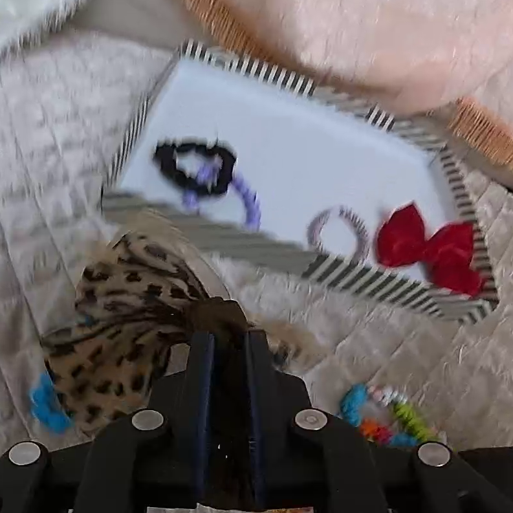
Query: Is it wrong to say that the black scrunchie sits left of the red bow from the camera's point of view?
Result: no
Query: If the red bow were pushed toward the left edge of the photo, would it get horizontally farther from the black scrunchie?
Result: no
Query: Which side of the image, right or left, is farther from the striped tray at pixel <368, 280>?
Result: left
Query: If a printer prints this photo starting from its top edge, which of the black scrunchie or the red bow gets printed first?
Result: the black scrunchie
